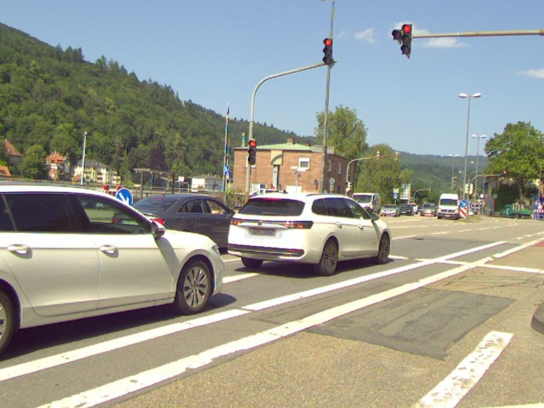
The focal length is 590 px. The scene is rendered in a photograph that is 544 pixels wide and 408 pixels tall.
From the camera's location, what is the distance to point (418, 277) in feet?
35.2

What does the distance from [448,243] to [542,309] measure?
1192 cm

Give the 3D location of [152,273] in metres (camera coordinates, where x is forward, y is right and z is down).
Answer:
(6.44, -1.32, 0.73)

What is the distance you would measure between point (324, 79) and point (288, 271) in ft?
57.9

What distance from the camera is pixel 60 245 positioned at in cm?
536

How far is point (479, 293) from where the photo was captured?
9410mm

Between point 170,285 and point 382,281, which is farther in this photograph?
point 382,281

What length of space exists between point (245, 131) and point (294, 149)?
157ft

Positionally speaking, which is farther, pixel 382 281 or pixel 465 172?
pixel 465 172

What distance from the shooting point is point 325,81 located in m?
27.1

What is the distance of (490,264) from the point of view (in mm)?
13690

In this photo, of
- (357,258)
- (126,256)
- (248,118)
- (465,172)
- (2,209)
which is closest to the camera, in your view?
(2,209)

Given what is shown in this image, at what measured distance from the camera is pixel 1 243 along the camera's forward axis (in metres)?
4.85

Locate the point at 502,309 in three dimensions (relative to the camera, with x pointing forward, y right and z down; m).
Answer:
(8.06, 2.96, 1.31)

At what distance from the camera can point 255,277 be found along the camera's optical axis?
989cm

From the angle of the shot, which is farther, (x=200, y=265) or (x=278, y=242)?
(x=278, y=242)

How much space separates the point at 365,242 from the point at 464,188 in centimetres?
4650

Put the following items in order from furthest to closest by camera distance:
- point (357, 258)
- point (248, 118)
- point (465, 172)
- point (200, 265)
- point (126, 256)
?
point (465, 172)
point (248, 118)
point (357, 258)
point (200, 265)
point (126, 256)

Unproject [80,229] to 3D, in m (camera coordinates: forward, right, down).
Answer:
(5.65, -1.87, 0.23)

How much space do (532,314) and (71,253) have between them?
5191 mm

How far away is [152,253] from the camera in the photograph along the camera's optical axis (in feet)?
21.1

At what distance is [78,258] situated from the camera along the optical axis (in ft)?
18.2

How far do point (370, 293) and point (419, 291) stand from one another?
787mm
